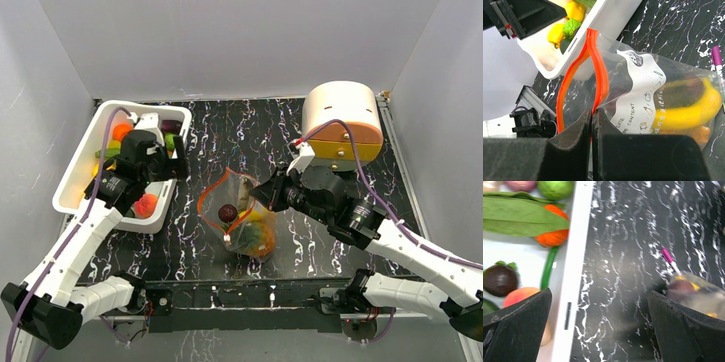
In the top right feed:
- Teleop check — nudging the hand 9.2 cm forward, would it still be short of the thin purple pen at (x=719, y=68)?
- Yes
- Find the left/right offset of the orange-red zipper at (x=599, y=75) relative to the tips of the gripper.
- About 0.7 cm to the right.
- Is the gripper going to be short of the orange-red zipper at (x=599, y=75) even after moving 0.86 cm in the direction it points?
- Yes
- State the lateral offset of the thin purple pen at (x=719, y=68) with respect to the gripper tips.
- About 23.9 cm to the right, I think.
